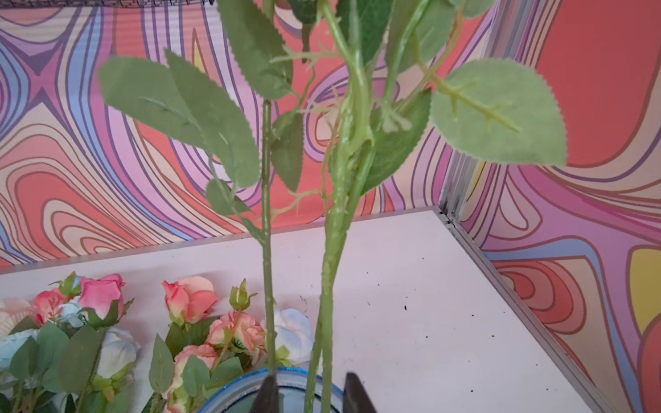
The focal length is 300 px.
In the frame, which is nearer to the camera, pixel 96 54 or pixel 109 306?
pixel 109 306

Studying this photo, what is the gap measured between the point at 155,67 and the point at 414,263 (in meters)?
0.477

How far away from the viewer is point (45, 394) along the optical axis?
31.5 cm

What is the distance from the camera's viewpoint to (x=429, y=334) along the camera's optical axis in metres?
0.425

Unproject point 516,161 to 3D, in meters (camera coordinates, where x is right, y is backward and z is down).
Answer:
(0.074, -0.129, -0.017)

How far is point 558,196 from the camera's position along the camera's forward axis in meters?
0.451

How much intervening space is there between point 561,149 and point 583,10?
40.5 centimetres

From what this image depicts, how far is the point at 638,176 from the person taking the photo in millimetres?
360

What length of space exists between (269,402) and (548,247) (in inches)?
20.68

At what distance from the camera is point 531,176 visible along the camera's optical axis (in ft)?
1.616

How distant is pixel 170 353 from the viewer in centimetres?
34.8

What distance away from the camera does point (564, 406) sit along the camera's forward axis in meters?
0.362

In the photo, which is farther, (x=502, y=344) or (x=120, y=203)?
(x=120, y=203)

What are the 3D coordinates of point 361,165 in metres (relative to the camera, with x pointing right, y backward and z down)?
(0.012, -0.125, -0.016)

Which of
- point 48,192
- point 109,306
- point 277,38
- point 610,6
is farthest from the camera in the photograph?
point 48,192

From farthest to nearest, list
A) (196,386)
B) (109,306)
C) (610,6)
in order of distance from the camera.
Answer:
(610,6) → (109,306) → (196,386)

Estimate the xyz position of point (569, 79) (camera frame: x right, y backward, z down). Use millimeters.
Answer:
(308, -424, -153)

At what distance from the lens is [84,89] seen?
41.2 cm

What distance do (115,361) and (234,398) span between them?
0.935ft

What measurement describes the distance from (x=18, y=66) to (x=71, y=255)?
1.044 feet

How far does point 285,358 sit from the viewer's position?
339 mm

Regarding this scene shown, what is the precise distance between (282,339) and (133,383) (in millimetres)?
203

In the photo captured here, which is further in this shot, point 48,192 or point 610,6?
point 48,192
